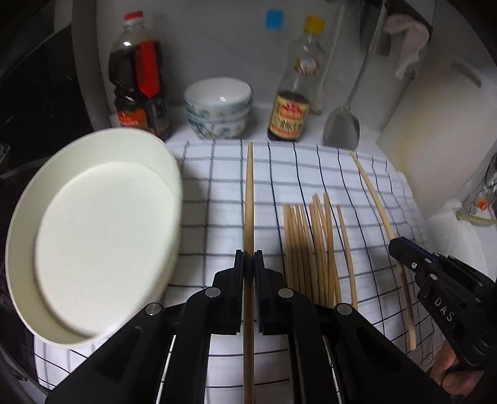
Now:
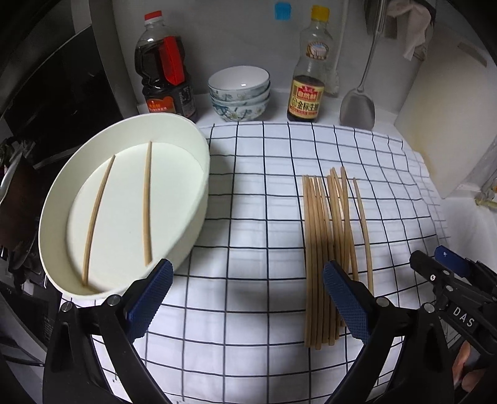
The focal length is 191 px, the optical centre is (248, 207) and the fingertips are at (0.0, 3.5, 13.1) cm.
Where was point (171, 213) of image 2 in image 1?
[140, 247]
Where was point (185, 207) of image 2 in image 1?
[155, 242]
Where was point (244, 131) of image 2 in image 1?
[221, 152]
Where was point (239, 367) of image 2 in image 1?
out of view
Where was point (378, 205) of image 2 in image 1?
[362, 232]
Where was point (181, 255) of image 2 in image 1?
[154, 298]
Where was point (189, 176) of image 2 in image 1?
[159, 204]
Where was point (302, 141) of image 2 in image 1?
[283, 164]
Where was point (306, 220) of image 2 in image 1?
[287, 254]
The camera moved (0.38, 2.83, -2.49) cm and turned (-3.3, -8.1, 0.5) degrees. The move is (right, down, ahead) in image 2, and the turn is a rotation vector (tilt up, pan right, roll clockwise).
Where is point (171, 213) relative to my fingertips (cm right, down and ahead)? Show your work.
In image 1: (140, 247)
Lens distortion: too large to triangulate
Depth by eye ≈ 22.9 cm
Right of the camera ≈ -9.8 cm
Down from the camera ≈ 0.7 cm
Offset = (right, down, depth) - fingertips = (-9.8, 0.7, 22.9) - (0.0, 3.5, 13.1) = (-9.8, -2.8, 9.8) cm
Is that point where the fingertips would close? no
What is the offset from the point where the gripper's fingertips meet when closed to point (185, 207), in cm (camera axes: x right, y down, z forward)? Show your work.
In image 1: (155, 242)
Lens distortion: too large to triangulate
Depth by eye ≈ 23.3 cm
Right of the camera ≈ -8.0 cm
Down from the camera ≈ -0.1 cm
Offset = (right, down, depth) - fingertips = (-8.0, -0.1, 23.3) - (0.0, 3.5, 13.1) = (-8.0, -3.6, 10.2) cm
Is that point where the fingertips would close? no
